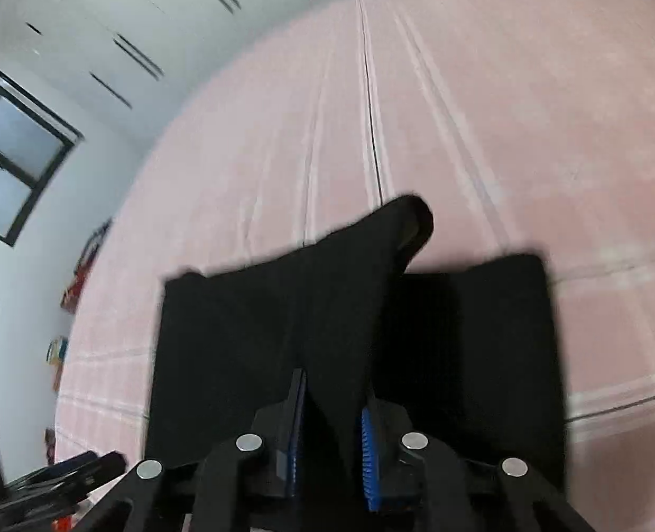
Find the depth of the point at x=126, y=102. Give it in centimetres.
196.2

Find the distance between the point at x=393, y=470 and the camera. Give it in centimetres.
6.5

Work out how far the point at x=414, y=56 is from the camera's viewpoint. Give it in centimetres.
38.9

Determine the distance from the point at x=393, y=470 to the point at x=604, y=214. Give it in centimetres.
22.1

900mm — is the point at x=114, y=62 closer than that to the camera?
No

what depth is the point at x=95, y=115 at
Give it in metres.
1.994

